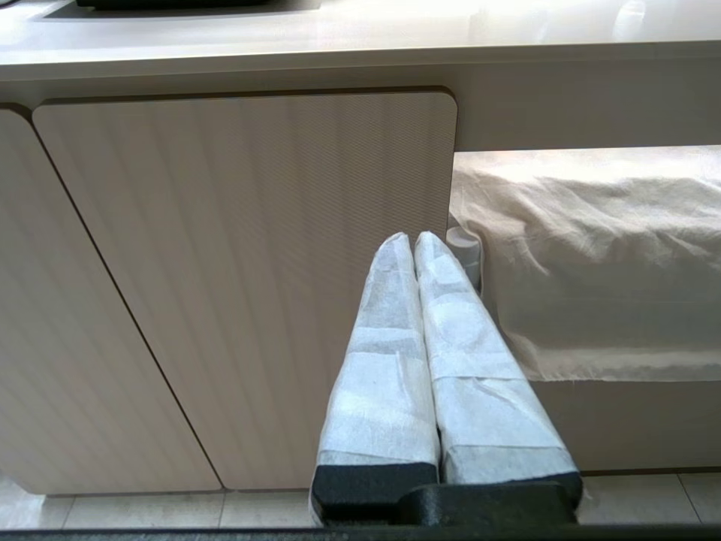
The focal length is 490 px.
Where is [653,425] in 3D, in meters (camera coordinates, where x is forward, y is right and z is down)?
(0.897, 0.549, 0.291)

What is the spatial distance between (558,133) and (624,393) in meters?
0.536

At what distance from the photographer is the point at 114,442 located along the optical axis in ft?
2.995

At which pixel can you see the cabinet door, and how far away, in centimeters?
[250, 286], 63.2 centimeters

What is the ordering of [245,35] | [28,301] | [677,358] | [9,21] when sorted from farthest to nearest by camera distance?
[677,358], [28,301], [9,21], [245,35]

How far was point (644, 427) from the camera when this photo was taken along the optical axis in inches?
35.47

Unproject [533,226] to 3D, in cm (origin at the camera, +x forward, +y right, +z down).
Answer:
(76.2, 27.2, -6.9)

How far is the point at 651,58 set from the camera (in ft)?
1.456

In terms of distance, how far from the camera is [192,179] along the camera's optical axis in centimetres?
52.3

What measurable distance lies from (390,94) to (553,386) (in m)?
0.579

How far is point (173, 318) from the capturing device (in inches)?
26.56

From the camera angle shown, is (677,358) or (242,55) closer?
(242,55)

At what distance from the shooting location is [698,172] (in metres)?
0.795

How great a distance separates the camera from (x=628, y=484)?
1.033 metres

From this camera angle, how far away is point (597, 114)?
0.489m

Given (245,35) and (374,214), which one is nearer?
(245,35)

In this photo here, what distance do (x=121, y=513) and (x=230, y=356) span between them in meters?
0.606

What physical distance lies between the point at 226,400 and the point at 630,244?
694 millimetres
